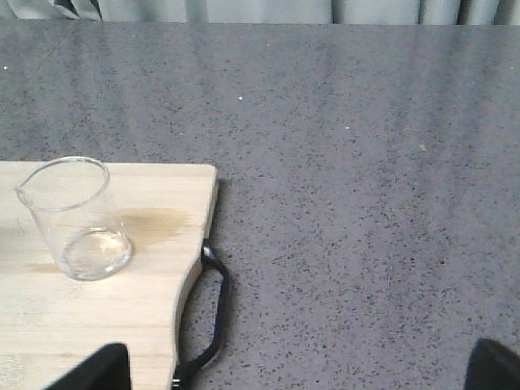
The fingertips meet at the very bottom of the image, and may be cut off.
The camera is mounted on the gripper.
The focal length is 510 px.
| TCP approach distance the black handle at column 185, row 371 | 135 millimeters |
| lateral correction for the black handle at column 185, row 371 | left |
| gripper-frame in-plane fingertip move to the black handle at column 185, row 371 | left 64 millimeters, down 93 millimeters |
